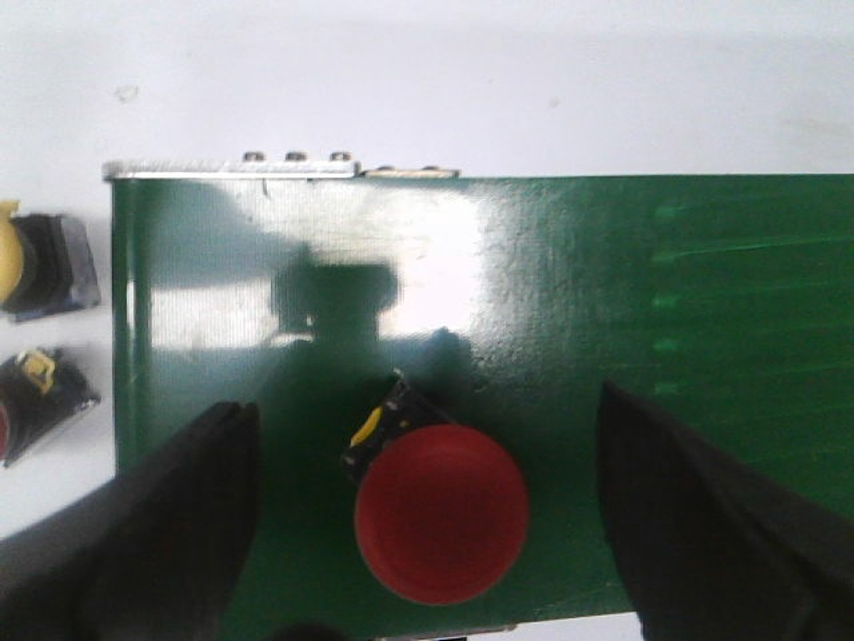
Set the gripper width for the red button at (443, 497): how wide is it? Answer in a sentence.
I'd estimate 43 mm.
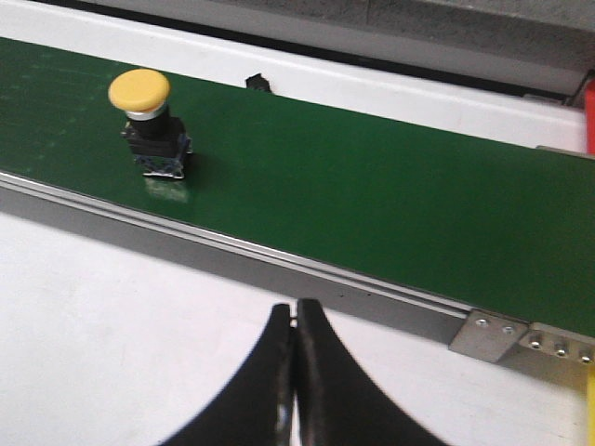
Set the gripper width for the yellow button at (139, 90): how wide is it? Answer in a sentence.
I'd estimate 36 mm.
